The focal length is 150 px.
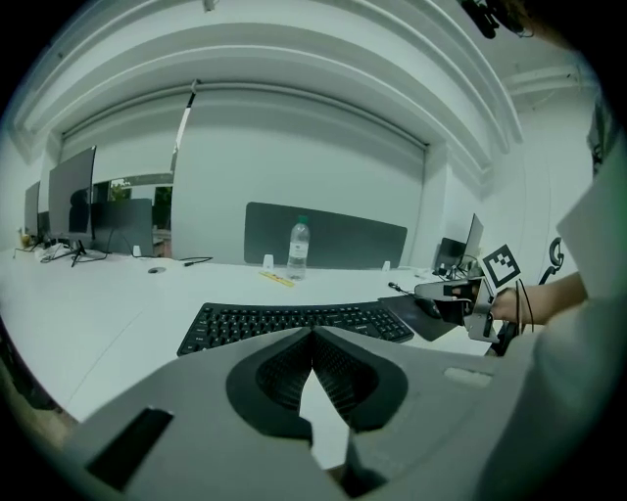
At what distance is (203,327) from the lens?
207 mm

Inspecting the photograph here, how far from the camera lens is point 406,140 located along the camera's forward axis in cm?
89.3

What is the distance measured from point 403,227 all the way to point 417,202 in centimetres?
57.6

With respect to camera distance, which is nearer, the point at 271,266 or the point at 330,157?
the point at 271,266

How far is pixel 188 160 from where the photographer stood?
0.603m

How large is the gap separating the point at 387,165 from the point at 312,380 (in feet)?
3.958

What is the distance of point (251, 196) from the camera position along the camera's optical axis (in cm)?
74.6

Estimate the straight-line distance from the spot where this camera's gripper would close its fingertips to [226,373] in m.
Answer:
0.077

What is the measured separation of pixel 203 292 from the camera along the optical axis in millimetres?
338

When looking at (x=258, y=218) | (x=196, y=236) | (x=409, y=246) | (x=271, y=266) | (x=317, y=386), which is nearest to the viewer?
(x=317, y=386)

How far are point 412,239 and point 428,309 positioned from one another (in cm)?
93.9

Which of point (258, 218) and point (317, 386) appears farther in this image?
point (258, 218)

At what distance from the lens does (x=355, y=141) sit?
0.809 m

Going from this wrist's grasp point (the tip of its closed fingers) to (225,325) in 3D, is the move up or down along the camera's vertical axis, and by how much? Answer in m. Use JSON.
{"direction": "down", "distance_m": 0.078}

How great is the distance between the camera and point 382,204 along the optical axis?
37.86 inches

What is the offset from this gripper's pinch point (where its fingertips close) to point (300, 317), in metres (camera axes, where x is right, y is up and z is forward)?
(-0.034, -0.080, 0.176)

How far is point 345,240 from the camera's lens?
0.642m

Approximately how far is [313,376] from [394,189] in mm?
1172

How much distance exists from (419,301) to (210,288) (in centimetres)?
64.8

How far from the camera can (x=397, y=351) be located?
0.211ft

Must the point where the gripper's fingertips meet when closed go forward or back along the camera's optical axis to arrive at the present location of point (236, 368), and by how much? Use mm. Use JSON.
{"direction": "back", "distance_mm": 59}

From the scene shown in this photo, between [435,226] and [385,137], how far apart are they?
2.507 ft

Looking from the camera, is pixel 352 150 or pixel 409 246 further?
pixel 409 246

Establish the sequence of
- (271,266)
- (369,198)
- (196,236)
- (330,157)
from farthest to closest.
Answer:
(369,198) > (330,157) > (196,236) > (271,266)

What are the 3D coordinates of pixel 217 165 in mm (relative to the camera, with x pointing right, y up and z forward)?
(-519, 472, 658)

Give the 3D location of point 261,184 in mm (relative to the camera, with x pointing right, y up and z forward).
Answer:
(-285, 371, 744)

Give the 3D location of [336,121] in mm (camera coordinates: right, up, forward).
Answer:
(147, 825, 750)
